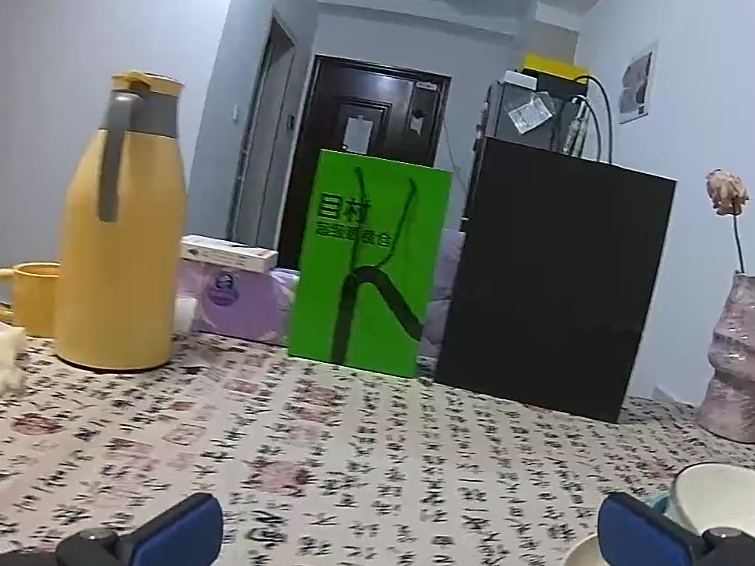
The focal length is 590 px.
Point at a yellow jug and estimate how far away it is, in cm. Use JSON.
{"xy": [128, 190], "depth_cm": 54.2}
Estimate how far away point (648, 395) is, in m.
1.942
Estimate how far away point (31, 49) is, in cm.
257.3
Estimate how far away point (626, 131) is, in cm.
256.0
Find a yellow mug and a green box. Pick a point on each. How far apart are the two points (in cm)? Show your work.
Yellow mug: at (31, 310), depth: about 63.2 cm
Green box: at (377, 214), depth: about 75.9 cm
Gap in the image plane: about 45.4 cm
Depth gap = 75.9 - 63.2 = 12.7 cm
Distance = sqrt(gap in the image plane^2 + depth gap^2) = sqrt(45.4^2 + 12.7^2) = 47.1 cm
